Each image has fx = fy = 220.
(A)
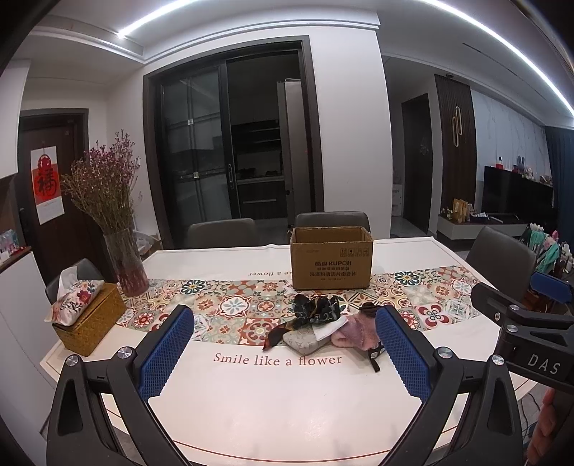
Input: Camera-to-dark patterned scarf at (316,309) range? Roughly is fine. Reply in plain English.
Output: Close to 475 mm.
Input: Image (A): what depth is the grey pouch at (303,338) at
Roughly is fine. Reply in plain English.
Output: Looks like 444 mm.
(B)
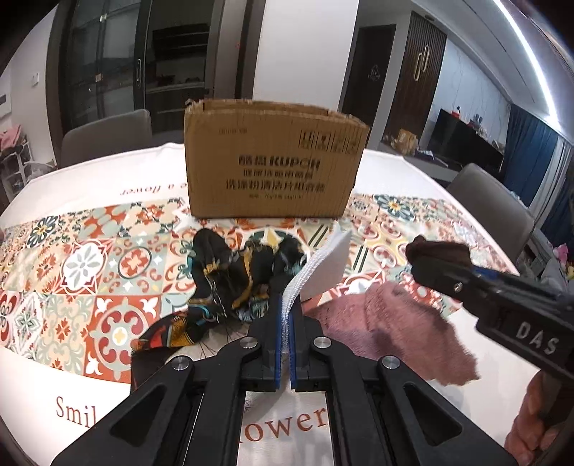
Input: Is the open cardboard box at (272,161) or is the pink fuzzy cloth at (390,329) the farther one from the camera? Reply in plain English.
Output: The open cardboard box.
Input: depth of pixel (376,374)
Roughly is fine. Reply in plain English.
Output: Its depth is about 61 mm.
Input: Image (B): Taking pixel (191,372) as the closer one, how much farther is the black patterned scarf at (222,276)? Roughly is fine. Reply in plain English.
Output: by 95 mm
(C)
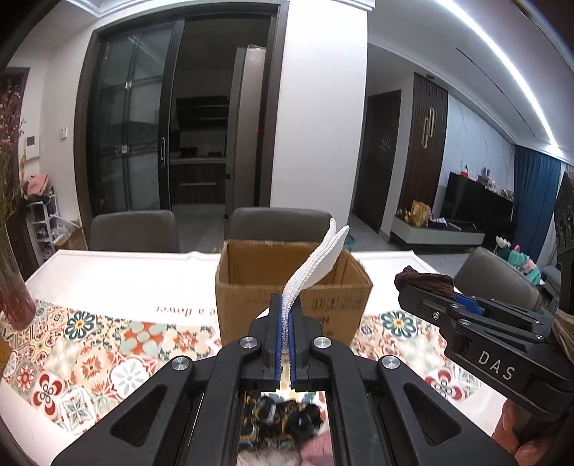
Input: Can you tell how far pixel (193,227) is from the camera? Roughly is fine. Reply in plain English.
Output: Roughly 2590 mm.
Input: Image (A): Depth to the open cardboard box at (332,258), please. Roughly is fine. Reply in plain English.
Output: 597 mm, roughly.
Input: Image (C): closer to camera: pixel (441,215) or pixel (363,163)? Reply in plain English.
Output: The closer one is pixel (441,215).
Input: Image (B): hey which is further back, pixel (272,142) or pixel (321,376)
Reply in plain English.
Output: Pixel (272,142) is the more distant one.
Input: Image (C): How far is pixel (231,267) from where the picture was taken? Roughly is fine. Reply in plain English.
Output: It's 425 mm away.
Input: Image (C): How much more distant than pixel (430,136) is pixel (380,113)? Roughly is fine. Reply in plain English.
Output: The gap is 575 mm.
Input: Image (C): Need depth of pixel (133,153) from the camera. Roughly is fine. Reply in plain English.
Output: I'd say 1220 mm.
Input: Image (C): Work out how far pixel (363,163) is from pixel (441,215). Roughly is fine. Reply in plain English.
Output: approx 1536 mm
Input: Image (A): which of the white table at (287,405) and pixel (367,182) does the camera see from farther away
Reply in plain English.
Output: Pixel (367,182).
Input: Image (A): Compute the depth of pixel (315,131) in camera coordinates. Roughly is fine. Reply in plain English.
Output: Pixel (315,131) sits about 1522 mm away.
